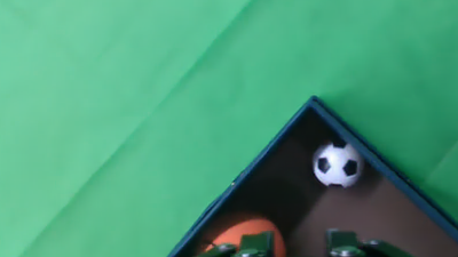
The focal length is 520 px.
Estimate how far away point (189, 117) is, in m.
0.380
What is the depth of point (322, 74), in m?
0.374
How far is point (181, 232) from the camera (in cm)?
37.8
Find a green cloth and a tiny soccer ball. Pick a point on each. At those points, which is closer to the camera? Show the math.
Green cloth: pixel (151, 18), depth ≈ 38.4 cm
Tiny soccer ball: pixel (338, 159), depth ≈ 33.1 cm
Comparison: 33.1 < 38.4
Closer to the camera: tiny soccer ball
